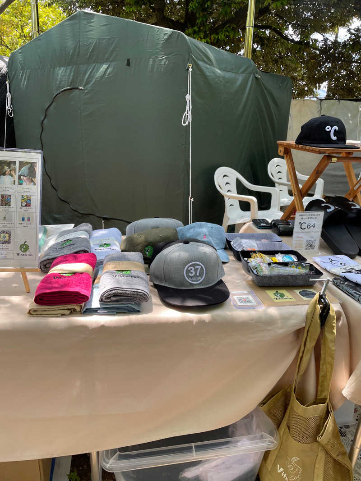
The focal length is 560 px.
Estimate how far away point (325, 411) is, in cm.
134.0
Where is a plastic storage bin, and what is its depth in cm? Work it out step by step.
Location: (279, 277)
Edge pixels: (242, 265), (321, 277)
Size in pixels = sqrt((321 - 242)^2 + (277 - 265)^2) = 80 px
True size: about 20.7 cm
Distance from the camera = focal length * true size / size in pixels = 560 * 20.7 / 80 = 144.9 cm
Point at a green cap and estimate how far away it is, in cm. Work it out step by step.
Location: (148, 241)
Edge pixels: (121, 249), (177, 232)
Size in pixels = sqrt((177 - 121)^2 + (249 - 232)^2) = 59 px
True size: about 16.6 cm
Distance from the camera = focal length * true size / size in pixels = 560 * 16.6 / 59 = 157.6 cm
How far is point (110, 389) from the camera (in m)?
1.302
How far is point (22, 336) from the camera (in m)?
1.265
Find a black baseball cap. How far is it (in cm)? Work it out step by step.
Location: (188, 275)
Edge pixels: (152, 263), (229, 292)
Size in pixels = sqrt((229 - 152)^2 + (292 - 263)^2) = 82 px
True size: about 20.5 cm
Distance from the camera = focal length * true size / size in pixels = 560 * 20.5 / 82 = 140.0 cm
